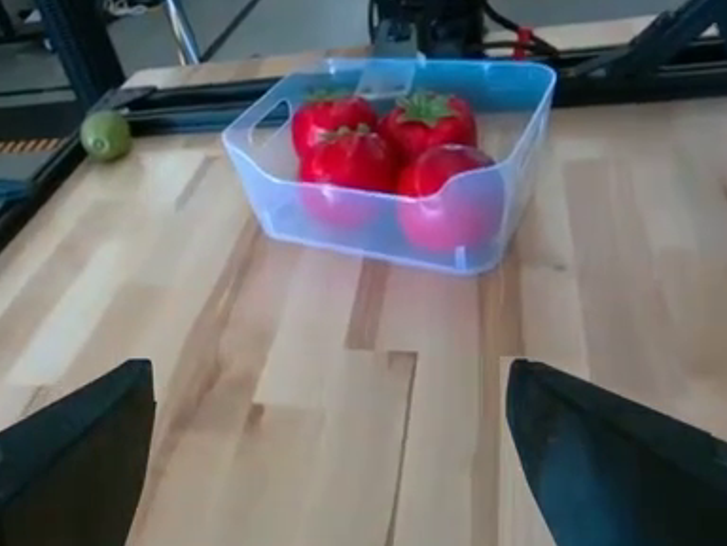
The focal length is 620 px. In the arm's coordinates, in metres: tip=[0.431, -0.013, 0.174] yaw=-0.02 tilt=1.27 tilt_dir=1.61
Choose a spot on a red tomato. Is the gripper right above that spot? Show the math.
Red tomato: pixel (447, 222)
Where the gripper would land: below the image
Offset right in the image ≈ 0.066 m
Offset up in the image ≈ 0.233 m
Image right, in the arm's axes = (cos(yaw), sin(yaw)) = (cos(-0.02), sin(-0.02)) = (1.000, -0.020)
Image up, in the arm's axes = (-sin(yaw), cos(yaw)) = (0.020, 1.000)
Move = offset right × image right + offset up × image up = 0.066 × (1.000, -0.020) + 0.233 × (0.020, 1.000) = (0.071, 0.232) m
Target = tip + move = (0.431, -0.013) + (0.071, 0.232) = (0.502, 0.219) m
Length of the move = √(0.071² + 0.232²) = 0.243 m
Lined up (within 0.02 m)? 0.243 ≥ 0.02, so no
